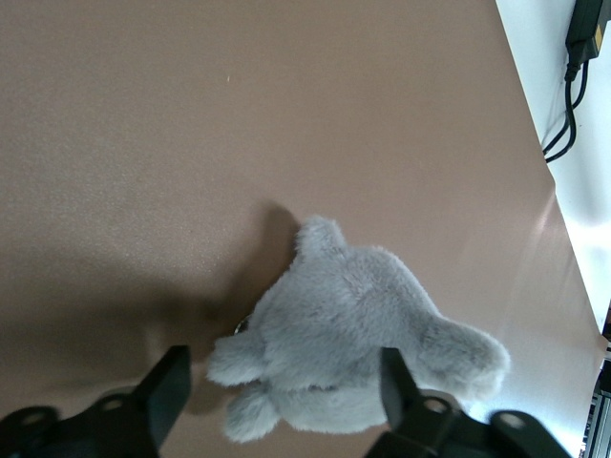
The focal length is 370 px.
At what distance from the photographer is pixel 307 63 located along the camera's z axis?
7.52 inches

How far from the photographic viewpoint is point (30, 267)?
0.12m

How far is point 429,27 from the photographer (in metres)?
0.26

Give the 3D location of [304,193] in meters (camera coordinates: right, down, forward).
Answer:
(-0.002, -0.022, 0.200)

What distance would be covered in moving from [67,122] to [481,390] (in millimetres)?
179

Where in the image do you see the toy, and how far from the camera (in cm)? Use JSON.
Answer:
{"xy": [354, 329], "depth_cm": 15.7}

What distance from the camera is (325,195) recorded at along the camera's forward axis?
0.21 metres

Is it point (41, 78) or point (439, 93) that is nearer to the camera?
point (41, 78)

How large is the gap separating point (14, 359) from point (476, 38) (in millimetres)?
370

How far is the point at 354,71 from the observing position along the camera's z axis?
8.47 inches

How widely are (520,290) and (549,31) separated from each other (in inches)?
12.23

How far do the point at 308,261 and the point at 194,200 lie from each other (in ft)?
0.19

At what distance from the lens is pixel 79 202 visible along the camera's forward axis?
0.13 metres

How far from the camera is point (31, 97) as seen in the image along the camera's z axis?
11.7 cm

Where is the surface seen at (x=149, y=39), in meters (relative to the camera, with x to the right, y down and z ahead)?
(-0.060, -0.073, 0.139)

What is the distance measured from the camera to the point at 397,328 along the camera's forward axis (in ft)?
0.52

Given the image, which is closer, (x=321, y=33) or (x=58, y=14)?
(x=58, y=14)

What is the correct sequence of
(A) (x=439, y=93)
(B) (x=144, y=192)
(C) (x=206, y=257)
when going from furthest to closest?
(A) (x=439, y=93) > (C) (x=206, y=257) > (B) (x=144, y=192)
